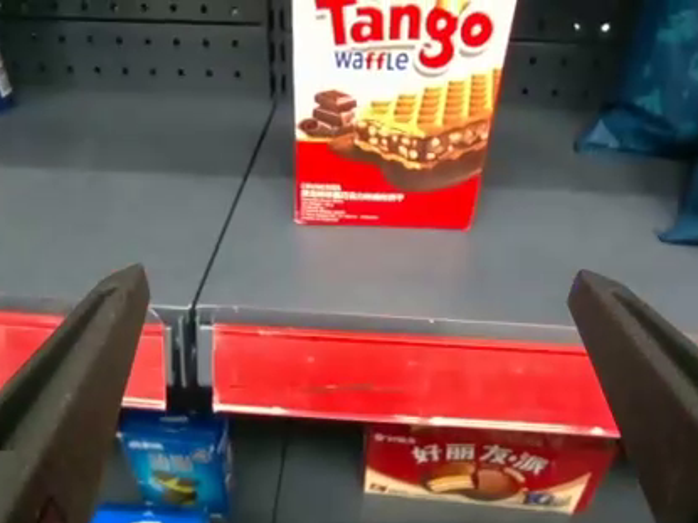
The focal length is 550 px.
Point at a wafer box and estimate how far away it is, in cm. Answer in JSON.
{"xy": [402, 110], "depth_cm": 28.8}
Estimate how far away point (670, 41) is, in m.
0.395
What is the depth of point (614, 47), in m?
0.470
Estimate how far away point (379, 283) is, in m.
0.283
